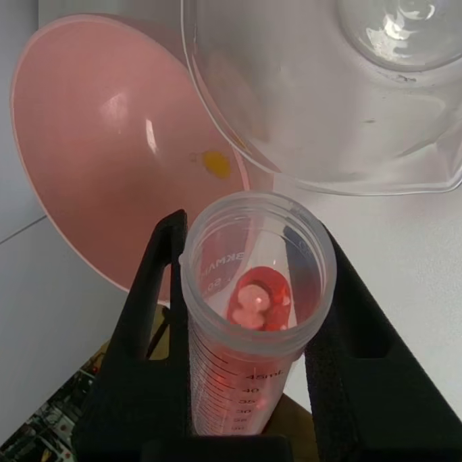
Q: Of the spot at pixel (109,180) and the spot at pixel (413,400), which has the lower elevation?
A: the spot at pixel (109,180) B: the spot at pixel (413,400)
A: A
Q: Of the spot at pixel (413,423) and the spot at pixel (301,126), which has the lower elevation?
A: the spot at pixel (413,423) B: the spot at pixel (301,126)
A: B
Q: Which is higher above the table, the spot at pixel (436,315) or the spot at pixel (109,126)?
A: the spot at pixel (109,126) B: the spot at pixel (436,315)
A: A
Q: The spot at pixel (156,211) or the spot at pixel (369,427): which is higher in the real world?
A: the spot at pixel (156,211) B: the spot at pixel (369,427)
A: B
